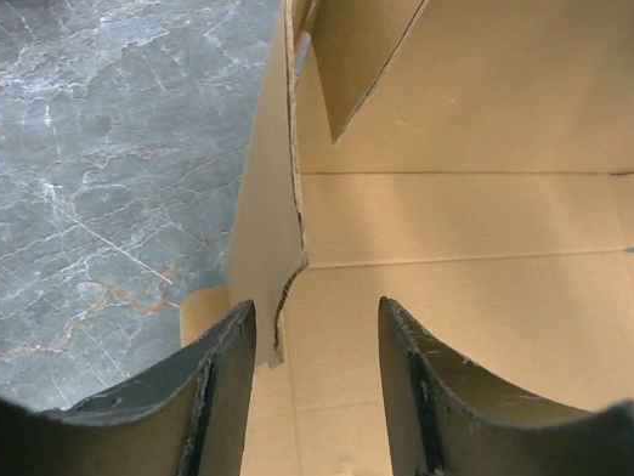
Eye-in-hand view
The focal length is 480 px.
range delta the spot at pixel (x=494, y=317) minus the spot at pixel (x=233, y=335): 180mm
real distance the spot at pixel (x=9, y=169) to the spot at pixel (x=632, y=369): 393mm
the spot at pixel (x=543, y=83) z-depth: 225mm
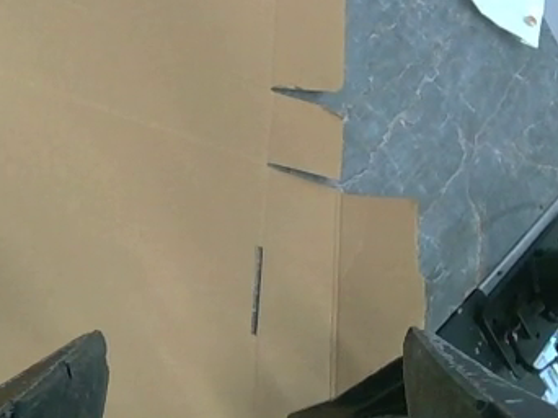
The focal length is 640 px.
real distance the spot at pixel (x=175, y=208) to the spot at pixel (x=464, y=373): 309mm
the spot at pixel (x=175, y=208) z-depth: 404mm
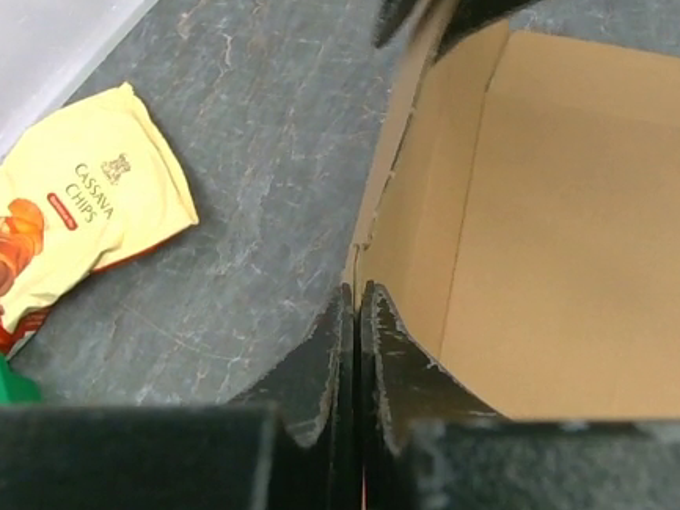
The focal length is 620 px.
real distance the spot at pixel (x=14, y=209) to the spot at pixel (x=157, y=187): 141mm
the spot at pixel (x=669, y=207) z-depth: 439mm
